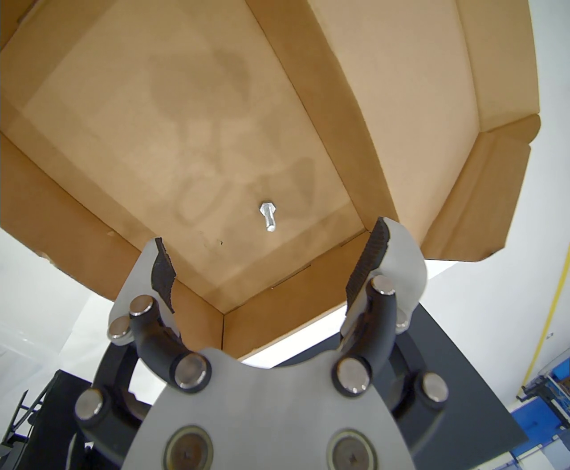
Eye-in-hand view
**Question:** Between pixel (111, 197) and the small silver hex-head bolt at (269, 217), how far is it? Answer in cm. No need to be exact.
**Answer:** 14 centimeters

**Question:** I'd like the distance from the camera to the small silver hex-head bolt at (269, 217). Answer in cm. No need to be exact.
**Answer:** 18 centimeters

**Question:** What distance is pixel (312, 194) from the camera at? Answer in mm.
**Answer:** 208 millimeters

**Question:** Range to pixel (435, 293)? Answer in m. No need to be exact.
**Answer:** 1.55 meters

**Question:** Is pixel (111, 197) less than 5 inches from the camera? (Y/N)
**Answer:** N

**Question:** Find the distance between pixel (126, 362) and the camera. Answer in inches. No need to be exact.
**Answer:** 3 inches

